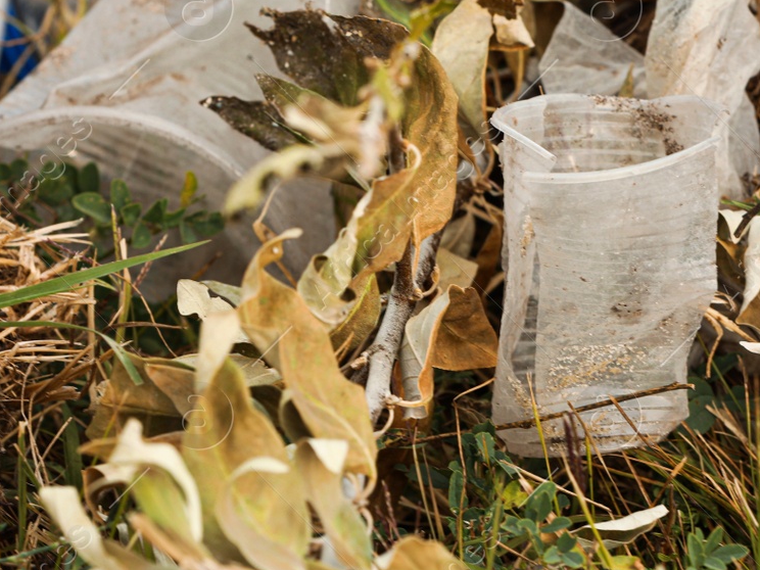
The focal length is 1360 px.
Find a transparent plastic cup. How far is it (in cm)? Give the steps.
Position in the image: (602, 266)
Edges: (579, 448), (624, 99)
Size in pixels = sqrt((624 - 579)^2 + (448 - 99)^2) = 352 px
Actual size: about 8.3 cm
Depth = focal length * actual size / size in pixels = 1360 * 8.3 / 352 = 32.1 cm
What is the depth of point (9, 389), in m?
0.33
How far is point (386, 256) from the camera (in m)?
0.30
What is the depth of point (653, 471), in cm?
34.4
